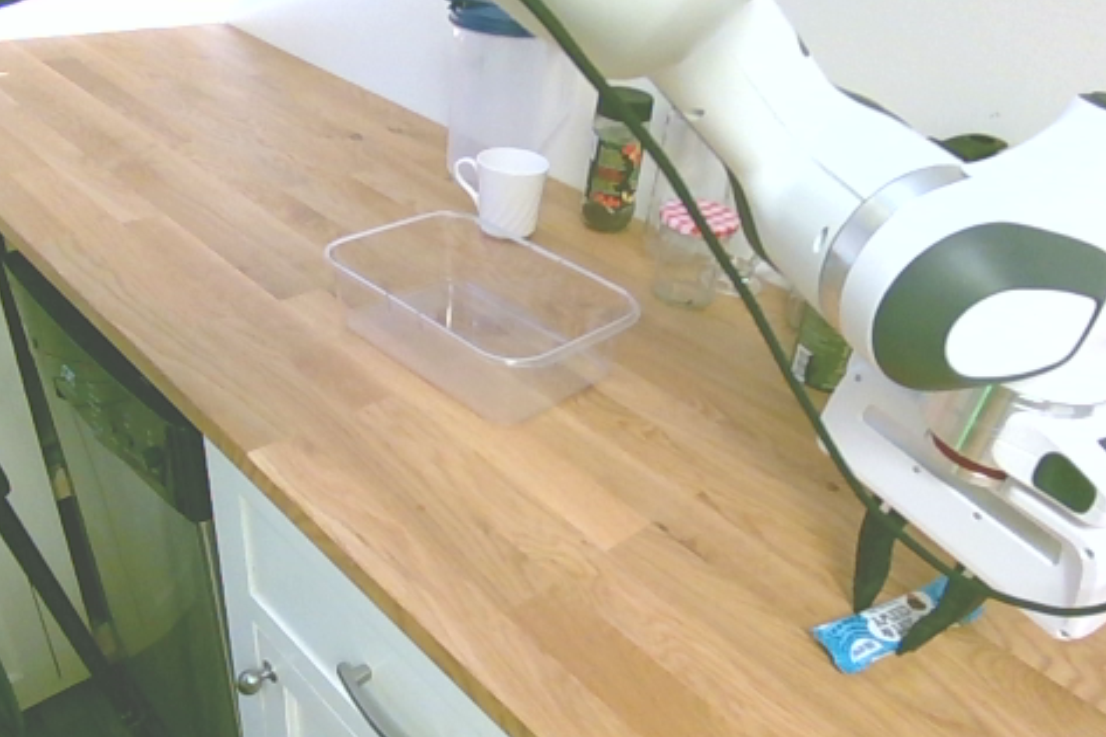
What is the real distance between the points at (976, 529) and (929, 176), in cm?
21.8
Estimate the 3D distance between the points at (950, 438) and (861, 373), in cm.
8.8
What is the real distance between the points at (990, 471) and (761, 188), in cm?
19.9
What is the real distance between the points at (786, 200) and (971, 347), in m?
0.120
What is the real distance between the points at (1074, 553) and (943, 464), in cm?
8.5
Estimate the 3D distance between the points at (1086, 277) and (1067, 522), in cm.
14.1
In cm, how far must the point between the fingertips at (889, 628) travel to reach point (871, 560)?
5.3
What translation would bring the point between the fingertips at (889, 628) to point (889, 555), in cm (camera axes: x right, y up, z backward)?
-0.7, 5.1, 1.7
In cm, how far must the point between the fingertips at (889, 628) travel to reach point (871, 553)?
5.8
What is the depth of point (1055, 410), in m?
0.451
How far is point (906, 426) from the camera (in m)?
0.547
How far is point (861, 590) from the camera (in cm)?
61.9
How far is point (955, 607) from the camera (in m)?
0.553
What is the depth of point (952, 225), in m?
0.377
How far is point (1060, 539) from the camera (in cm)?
47.8
